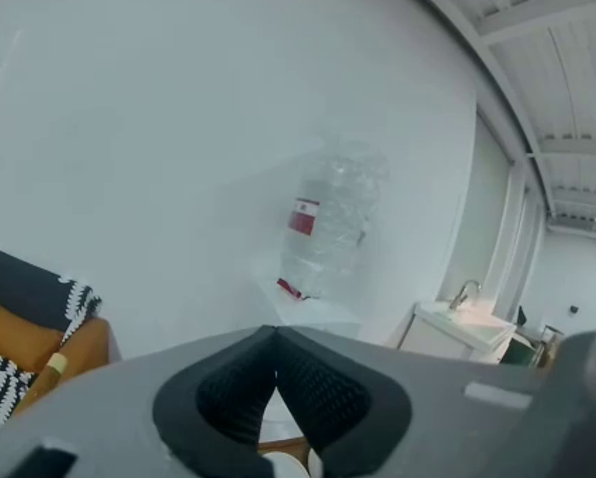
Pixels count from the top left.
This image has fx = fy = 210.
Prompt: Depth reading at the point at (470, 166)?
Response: Approximately 131.1 centimeters.

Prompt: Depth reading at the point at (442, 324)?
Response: Approximately 111.3 centimeters.

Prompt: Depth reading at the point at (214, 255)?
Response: Approximately 72.5 centimeters.

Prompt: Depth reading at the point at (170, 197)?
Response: Approximately 62.5 centimeters.

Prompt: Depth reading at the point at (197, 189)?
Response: Approximately 65.3 centimeters.

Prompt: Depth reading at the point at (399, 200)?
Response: Approximately 102.9 centimeters.

